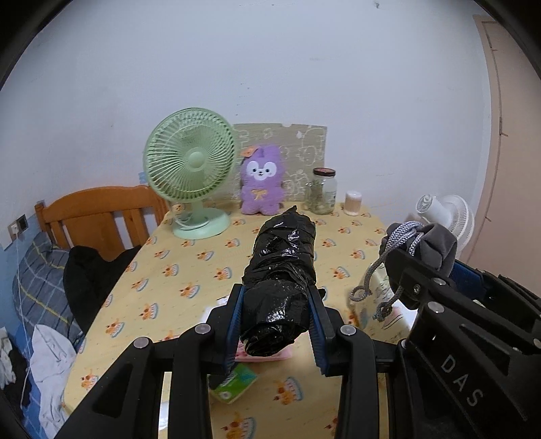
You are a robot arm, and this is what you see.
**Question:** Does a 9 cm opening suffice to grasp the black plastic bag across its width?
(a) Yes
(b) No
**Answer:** (a)

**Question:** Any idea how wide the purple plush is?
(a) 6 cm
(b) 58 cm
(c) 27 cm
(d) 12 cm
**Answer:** (d)

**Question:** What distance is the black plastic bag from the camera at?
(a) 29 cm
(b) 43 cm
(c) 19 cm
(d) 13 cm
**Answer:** (d)

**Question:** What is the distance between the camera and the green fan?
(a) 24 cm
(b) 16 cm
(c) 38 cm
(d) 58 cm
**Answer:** (c)

